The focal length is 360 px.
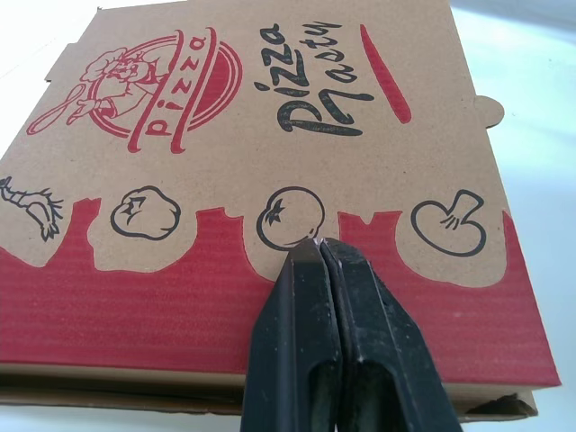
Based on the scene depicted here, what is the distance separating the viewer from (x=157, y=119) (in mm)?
138

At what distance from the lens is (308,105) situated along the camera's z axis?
0.136 m

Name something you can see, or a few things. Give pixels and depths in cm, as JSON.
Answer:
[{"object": "lid", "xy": [207, 306], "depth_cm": 9.5}]

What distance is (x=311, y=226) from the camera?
4.23 inches

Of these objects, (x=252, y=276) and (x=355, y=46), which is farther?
(x=355, y=46)

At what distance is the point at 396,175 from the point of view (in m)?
0.116

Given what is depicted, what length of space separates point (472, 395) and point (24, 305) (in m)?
0.121

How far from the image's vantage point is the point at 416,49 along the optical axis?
0.501 feet

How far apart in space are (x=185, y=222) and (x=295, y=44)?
0.321 feet

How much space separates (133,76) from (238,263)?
0.346ft

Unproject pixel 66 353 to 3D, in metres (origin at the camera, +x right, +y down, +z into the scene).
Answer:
(-0.057, 0.034, 0.090)

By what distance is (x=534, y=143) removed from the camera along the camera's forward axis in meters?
0.228

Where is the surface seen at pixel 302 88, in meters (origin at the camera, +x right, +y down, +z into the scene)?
(0.005, -0.051, 0.142)

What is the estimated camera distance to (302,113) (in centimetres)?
13.4

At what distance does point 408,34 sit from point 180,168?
4.59 inches

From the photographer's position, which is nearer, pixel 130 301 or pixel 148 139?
pixel 130 301

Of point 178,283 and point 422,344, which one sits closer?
point 422,344

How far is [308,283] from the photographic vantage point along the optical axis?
0.072 meters
